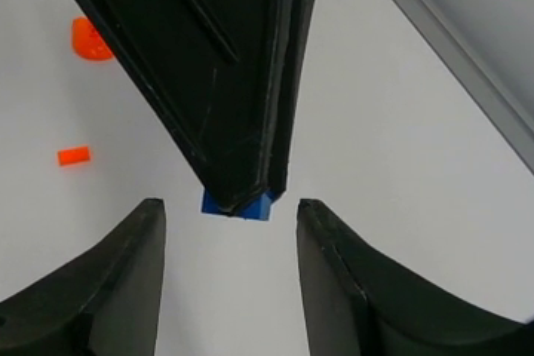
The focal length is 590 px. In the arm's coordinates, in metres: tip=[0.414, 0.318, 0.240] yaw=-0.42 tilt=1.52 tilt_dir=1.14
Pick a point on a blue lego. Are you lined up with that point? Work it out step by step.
Blue lego: pixel (241, 206)
Going straight down, the gripper lands at: (229, 217)
Gap right in the picture ~ 0.002 m
Gap up in the picture ~ -0.001 m
Picture right, in the arm's axes = (cos(yaw), sin(yaw)) = (cos(-0.42), sin(-0.42)) = (0.913, -0.408)
Picture up, in the arm's axes = (-sin(yaw), cos(yaw)) = (0.408, 0.913)
Move = gap right * picture right + gap up * picture up = 0.002 * (0.913, -0.408) + (-0.001) * (0.408, 0.913) = (0.001, -0.002) m
Target = tip + move = (0.414, 0.318) + (0.001, -0.002) = (0.415, 0.316) m
Distance to move = sqrt(0.001**2 + (-0.002)**2) = 0.002 m
Lined up (within 0.02 m)? 0.002 < 0.02, so yes
